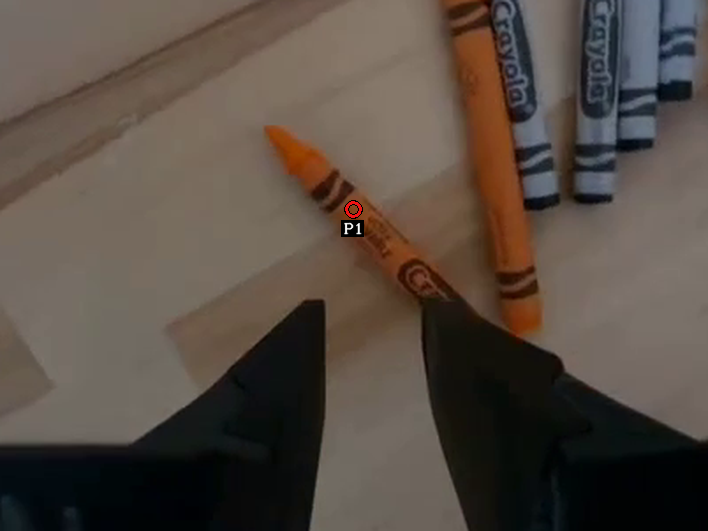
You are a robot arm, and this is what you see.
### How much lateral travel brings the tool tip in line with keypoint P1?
Close to 5 mm to the left.

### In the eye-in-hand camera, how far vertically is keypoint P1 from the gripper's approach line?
Offset is 13 mm up.

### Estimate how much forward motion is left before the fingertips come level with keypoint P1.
29 mm.

